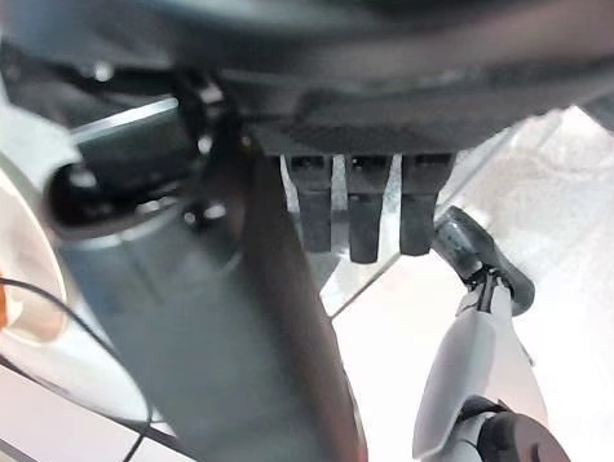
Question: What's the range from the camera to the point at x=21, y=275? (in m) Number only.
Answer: 0.312

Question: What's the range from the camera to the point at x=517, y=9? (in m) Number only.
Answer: 0.039

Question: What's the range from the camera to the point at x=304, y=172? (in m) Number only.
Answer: 0.122

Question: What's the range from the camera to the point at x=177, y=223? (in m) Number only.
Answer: 0.045

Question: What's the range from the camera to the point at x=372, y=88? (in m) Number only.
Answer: 0.047

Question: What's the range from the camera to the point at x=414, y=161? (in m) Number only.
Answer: 0.115

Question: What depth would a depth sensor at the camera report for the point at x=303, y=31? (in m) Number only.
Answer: 0.042

